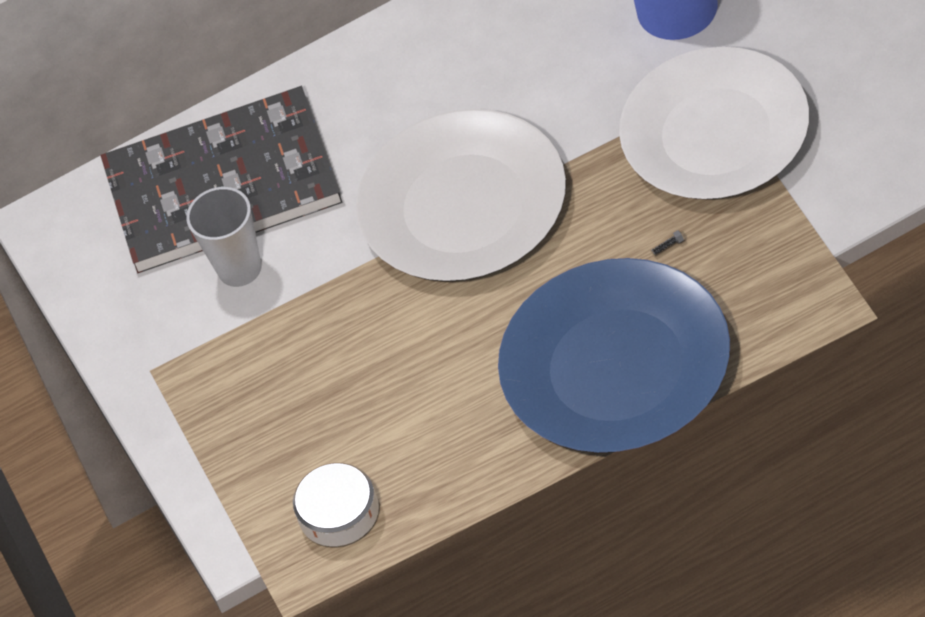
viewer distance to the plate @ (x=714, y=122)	428 cm
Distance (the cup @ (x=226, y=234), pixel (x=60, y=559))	97 cm
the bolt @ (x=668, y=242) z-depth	419 cm
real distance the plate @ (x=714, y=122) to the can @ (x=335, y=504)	62 cm
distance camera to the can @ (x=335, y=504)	404 cm
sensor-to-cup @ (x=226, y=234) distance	427 cm
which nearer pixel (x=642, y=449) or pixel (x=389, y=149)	pixel (x=389, y=149)
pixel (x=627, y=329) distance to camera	414 cm
